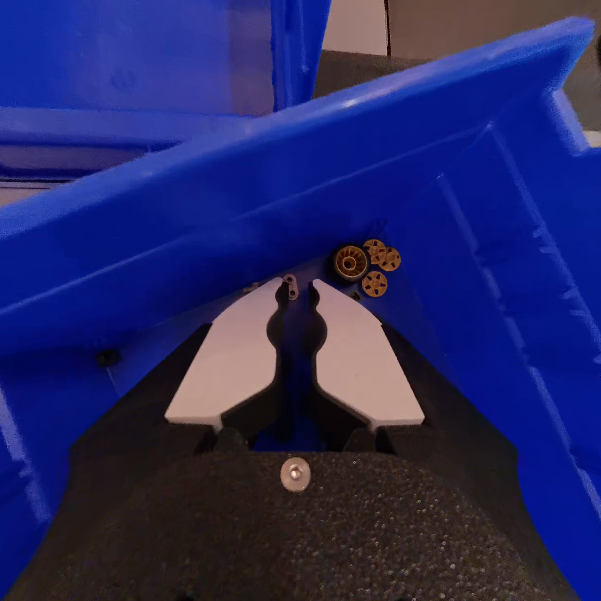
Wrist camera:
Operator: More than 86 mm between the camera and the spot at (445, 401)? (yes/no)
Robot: No
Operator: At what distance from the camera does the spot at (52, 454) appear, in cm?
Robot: ~10.0 cm
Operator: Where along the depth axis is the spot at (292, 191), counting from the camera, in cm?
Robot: ~7.6 cm
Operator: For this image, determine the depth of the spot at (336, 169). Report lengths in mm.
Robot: ~75 mm
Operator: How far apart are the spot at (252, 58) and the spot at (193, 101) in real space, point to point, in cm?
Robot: ~4.7 cm
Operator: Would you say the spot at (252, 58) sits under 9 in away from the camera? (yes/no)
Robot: Yes
